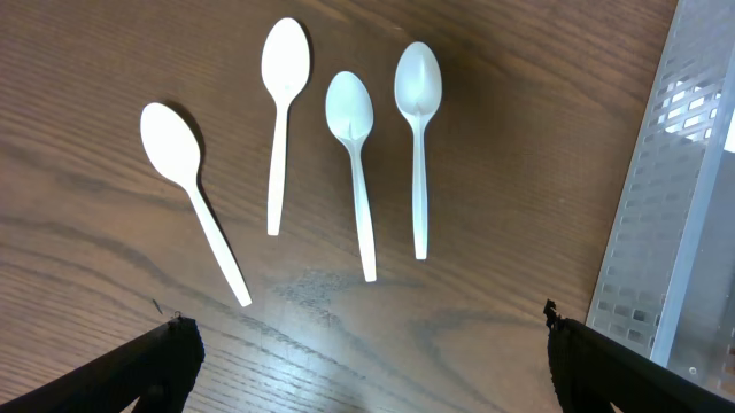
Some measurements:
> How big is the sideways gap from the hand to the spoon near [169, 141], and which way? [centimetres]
Something like 15.4 centimetres to the left.
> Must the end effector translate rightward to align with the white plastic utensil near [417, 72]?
Yes
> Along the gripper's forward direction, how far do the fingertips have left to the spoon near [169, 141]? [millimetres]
205 millimetres ahead.
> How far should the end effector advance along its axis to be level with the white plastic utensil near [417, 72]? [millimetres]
Roughly 238 millimetres ahead of the tips.
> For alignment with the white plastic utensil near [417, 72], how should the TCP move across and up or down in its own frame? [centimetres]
Move the gripper 3.7 centimetres to the right and 3.8 centimetres up.
